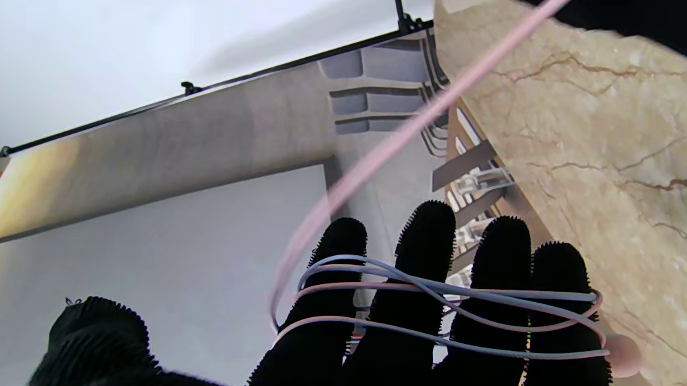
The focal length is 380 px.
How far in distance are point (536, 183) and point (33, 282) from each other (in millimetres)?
878

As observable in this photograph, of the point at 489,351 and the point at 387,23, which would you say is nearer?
the point at 489,351

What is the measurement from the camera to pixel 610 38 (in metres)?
0.284

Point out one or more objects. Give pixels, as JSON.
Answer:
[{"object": "earbud", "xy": [622, 355]}]

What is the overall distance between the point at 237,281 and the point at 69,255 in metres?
0.374

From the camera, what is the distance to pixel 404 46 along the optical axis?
893mm

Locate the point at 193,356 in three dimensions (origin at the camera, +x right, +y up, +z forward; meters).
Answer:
(-0.211, -0.233, 0.544)

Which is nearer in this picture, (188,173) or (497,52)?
(497,52)

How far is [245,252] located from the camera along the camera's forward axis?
2.133 ft

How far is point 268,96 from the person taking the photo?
96.5cm

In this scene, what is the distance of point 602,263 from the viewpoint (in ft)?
1.253

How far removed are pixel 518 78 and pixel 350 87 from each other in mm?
524

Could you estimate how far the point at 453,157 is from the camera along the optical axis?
0.702 m

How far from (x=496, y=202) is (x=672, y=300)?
1.054 ft

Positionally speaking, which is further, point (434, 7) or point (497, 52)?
point (434, 7)

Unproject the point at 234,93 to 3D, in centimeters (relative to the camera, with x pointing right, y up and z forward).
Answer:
(-27.8, 25.6, 99.4)

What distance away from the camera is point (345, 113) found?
875mm

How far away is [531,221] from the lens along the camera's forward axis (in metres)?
0.534
